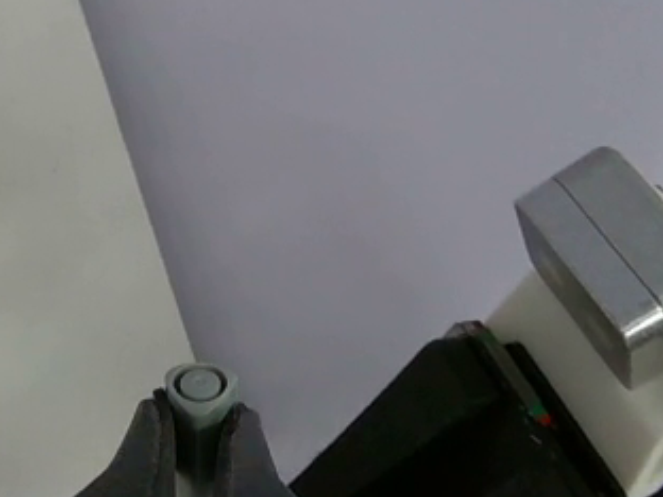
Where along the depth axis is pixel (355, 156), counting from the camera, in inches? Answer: 31.2 inches.
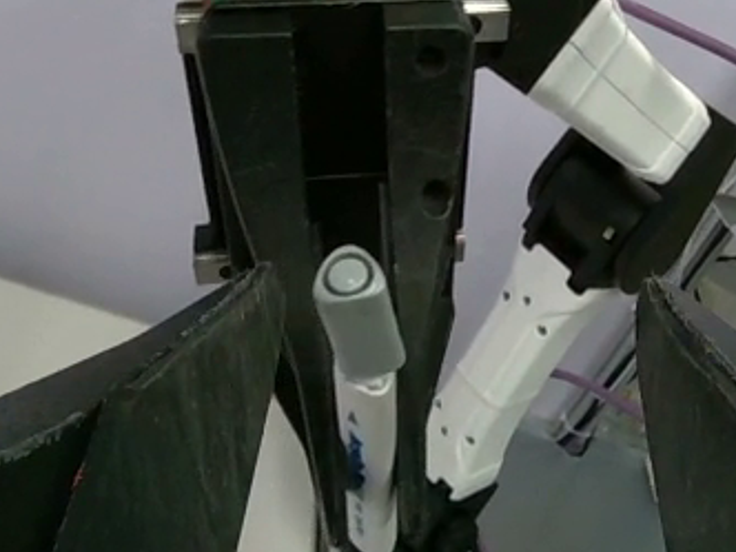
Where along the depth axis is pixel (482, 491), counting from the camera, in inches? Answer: 25.5 inches.
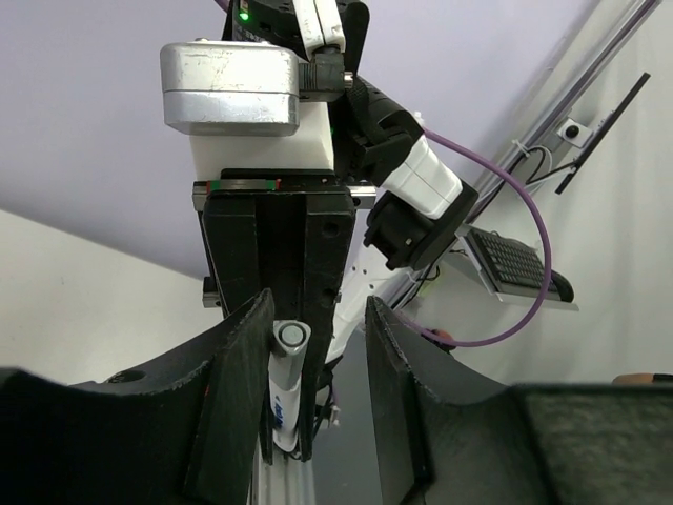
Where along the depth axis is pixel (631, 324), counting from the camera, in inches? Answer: 53.4 inches.
